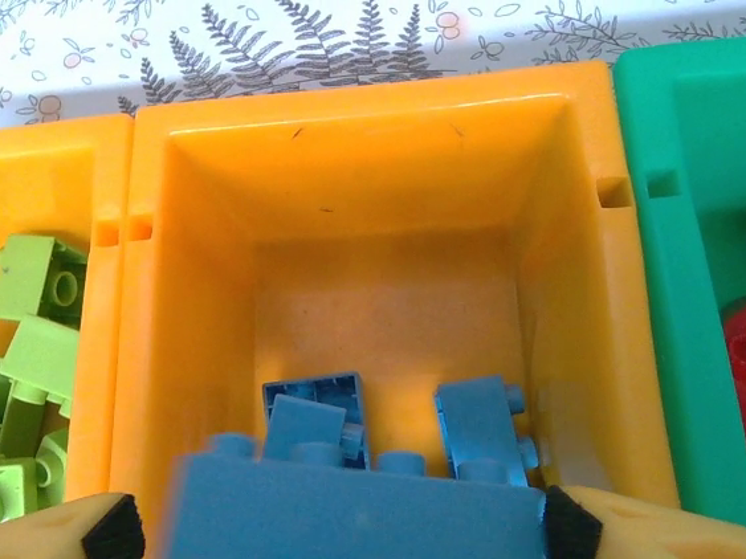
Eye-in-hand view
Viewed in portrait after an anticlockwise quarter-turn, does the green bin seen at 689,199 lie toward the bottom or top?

Top.

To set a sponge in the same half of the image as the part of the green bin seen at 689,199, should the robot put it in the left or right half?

Right.

